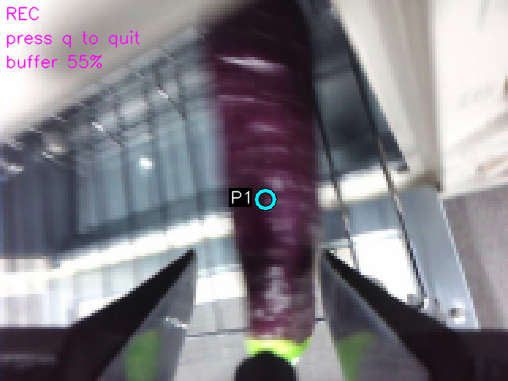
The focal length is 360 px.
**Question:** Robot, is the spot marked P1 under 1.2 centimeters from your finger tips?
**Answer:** Nope

